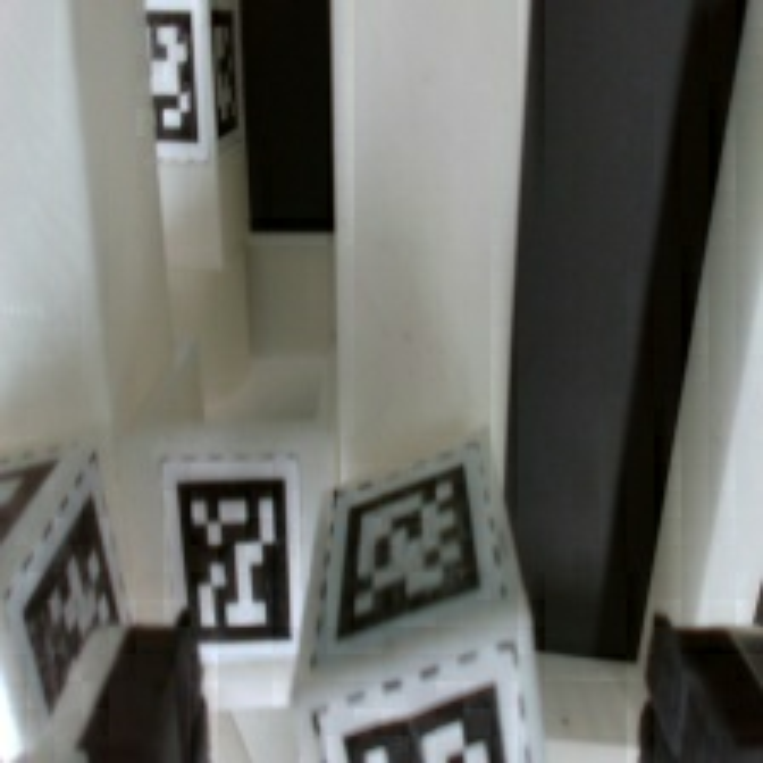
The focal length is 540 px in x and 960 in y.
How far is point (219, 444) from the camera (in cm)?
9.9
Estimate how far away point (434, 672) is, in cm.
6.9
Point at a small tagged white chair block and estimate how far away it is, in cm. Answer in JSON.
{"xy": [420, 628], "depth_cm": 7.1}
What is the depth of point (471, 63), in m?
0.086
